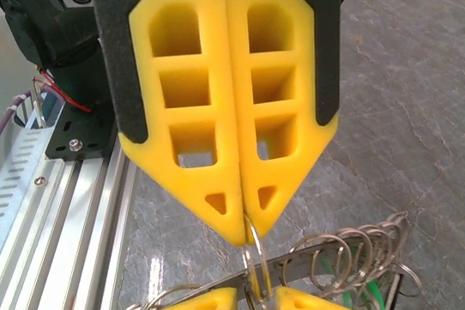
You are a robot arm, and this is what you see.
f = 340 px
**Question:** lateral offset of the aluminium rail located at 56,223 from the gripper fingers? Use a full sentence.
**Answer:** The left/right gap between the gripper fingers and the aluminium rail located at 56,223 measures 18.6 cm left.

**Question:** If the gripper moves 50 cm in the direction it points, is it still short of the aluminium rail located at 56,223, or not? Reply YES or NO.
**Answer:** NO

